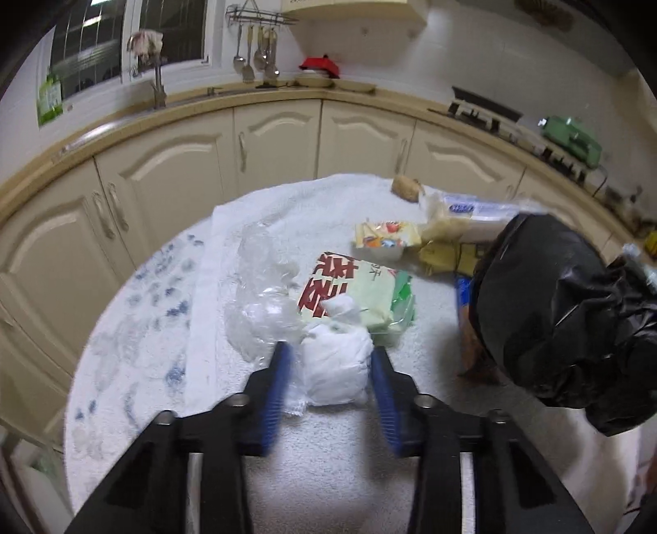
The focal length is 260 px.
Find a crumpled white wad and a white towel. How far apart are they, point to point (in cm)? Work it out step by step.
Crumpled white wad: at (335, 370), depth ~ 10.8 cm
White towel: at (329, 473), depth ~ 9.3 cm
Offset in the image plane ~ 4.7 cm
Depth offset = 10.8 - 9.3 = 1.5 cm
Distance = sqrt(offset in the image plane**2 + depth offset**2) = sqrt(4.7**2 + 1.5**2) = 4.9 cm
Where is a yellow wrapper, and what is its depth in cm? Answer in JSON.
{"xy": [386, 238], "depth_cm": 18.5}
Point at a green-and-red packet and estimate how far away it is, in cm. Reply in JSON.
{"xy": [361, 288], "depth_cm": 13.8}
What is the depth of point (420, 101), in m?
1.003
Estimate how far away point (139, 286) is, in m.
0.158
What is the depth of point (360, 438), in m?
0.106
